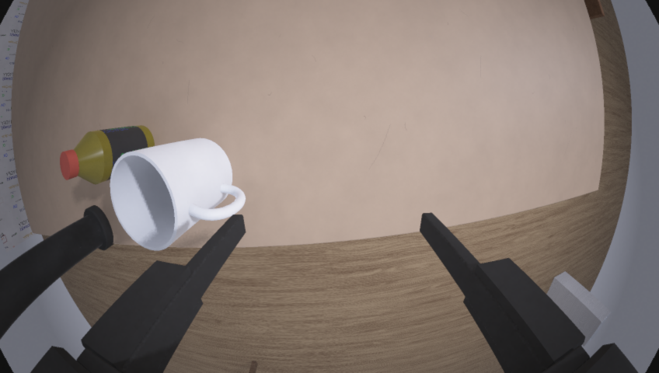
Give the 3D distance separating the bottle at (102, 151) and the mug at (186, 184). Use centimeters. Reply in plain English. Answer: The straight-line distance between the bottle at (102, 151) and the mug at (186, 184) is 12.7 centimeters.
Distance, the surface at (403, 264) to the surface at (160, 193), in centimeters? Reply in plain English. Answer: Measured point to point, the surface at (403, 264) and the surface at (160, 193) are 139.3 centimeters apart.
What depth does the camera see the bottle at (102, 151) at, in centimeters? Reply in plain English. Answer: From where the picture was taken, the bottle at (102, 151) is about 15.5 centimeters away.
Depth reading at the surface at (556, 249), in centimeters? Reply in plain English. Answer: The surface at (556, 249) appears at a camera distance of 137.1 centimeters.
